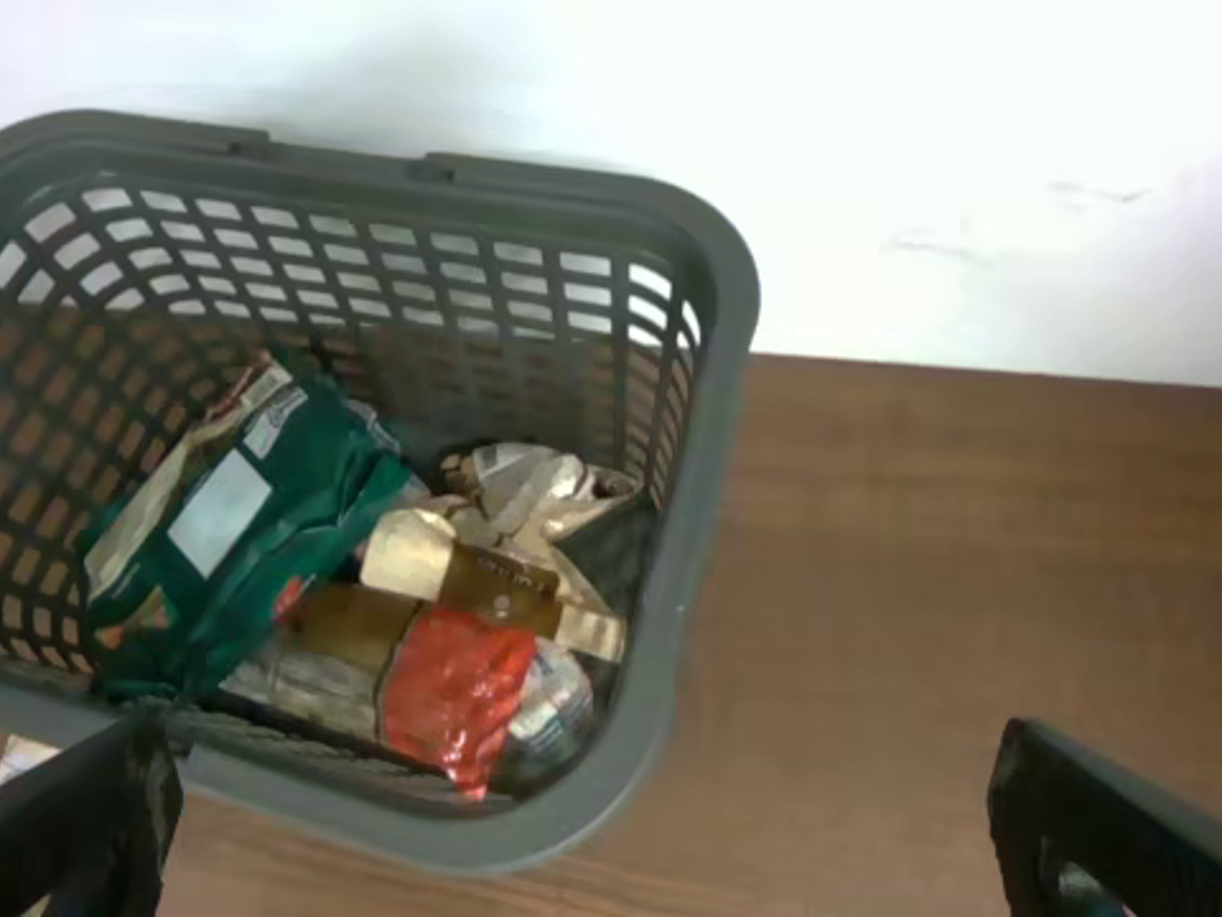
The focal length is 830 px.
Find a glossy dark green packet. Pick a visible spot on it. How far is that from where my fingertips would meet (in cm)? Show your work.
Where the fingertips would meet: at (584, 759), depth ≈ 9.5 cm
Glossy dark green packet: at (278, 497), depth ≈ 43.8 cm
Forward = object depth - fingertip depth = 43.8 - 9.5 = 34.3 cm
Right of the fingertips ≈ -16.3 cm
Down from the fingertips ≈ -1.2 cm
Straight-line distance = sqrt(forward^2 + right^2 + down^2) = sqrt(34.3^2 + (-16.3)^2 + (-1.2)^2) = 38.0 cm
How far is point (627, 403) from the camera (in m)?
0.515
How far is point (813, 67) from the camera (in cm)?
44.4
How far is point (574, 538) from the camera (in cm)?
56.4
